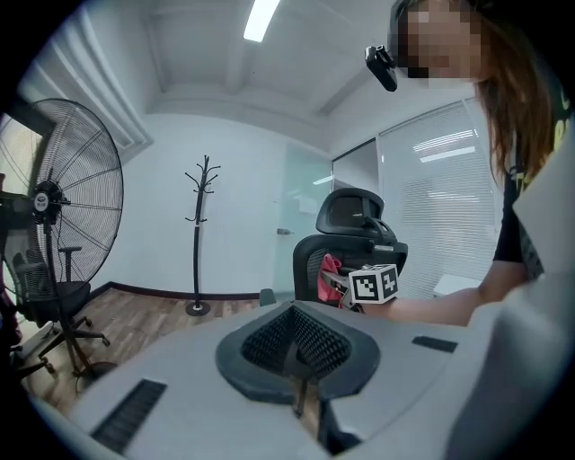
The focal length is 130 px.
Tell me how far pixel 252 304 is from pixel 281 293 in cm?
44.9

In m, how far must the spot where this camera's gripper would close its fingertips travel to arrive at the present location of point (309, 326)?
0.031

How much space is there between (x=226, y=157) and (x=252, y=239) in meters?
1.136

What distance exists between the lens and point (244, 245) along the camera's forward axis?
1.690 meters

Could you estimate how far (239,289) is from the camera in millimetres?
1680

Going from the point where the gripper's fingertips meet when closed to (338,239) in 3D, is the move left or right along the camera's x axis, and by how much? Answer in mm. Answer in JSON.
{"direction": "right", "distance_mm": 129}

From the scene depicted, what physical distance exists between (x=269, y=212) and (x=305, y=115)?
2.010 metres

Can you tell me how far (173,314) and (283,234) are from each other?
5.443ft

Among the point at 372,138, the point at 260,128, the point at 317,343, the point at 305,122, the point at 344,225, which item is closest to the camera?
the point at 317,343

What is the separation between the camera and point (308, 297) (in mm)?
408

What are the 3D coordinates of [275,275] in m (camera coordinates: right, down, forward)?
(-0.198, 0.612, 1.846)

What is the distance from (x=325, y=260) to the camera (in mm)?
369

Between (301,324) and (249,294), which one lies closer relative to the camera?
(301,324)

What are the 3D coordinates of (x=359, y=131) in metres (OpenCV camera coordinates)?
(1.028, -1.472, 1.591)

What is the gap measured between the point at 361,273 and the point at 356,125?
2.371 m

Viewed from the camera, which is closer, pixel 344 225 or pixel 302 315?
pixel 302 315

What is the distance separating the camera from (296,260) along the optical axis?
38.1 centimetres

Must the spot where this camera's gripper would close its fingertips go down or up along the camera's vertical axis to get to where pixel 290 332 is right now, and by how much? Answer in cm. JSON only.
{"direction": "down", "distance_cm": 2.7}

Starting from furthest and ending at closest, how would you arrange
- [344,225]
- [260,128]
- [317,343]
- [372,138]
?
[260,128] > [372,138] > [344,225] > [317,343]

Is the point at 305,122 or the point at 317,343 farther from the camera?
the point at 305,122

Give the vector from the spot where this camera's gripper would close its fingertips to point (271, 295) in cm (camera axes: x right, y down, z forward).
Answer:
(-10.7, 30.1, 60.5)

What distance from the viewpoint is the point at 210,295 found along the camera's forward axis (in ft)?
5.047

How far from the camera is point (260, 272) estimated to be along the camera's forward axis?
1776 millimetres

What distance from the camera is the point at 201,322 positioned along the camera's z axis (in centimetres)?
110.3

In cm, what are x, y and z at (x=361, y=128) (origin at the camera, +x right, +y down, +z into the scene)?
(104.4, -149.5, 155.2)

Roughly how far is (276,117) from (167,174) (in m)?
1.837

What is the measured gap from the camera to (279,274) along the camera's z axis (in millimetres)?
1869
